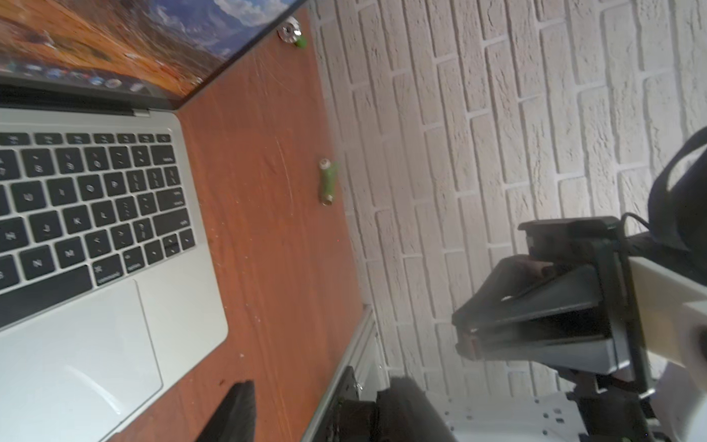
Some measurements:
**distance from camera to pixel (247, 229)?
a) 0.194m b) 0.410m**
b

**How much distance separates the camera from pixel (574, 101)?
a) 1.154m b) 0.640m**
b

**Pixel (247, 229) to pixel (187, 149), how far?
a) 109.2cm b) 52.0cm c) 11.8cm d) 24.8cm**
c

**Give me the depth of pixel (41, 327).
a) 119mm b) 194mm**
b

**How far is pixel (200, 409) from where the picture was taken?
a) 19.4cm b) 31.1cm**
b

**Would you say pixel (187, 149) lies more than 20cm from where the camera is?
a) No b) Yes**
b

